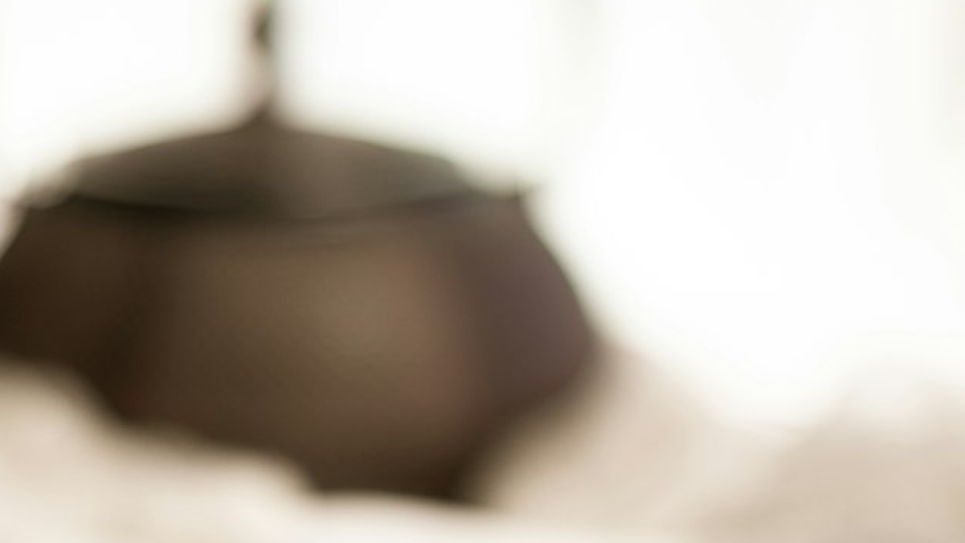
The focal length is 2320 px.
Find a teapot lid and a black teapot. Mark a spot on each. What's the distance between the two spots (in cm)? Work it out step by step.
Teapot lid: at (266, 161), depth ≈ 55.6 cm
Black teapot: at (275, 290), depth ≈ 55.7 cm
Difference across the image ≈ 3.1 cm
Depth difference = 55.7 − 55.6 = 0.1 cm
Distance = √(difference across the image² + depth difference²) = √(3.1² + 0.1²) = 3.1 cm
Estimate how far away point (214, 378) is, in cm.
56.8
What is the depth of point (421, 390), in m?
0.572
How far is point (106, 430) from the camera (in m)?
0.592
